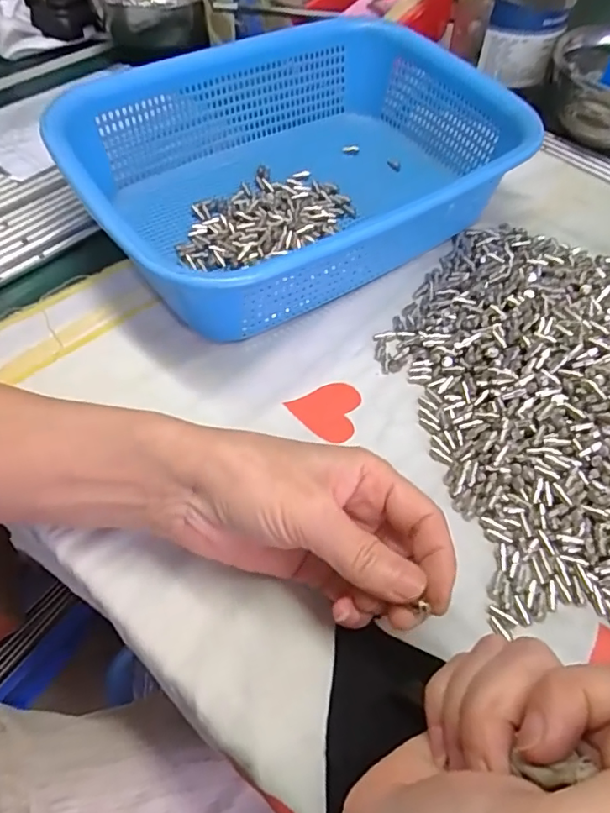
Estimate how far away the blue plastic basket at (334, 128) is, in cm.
36.2
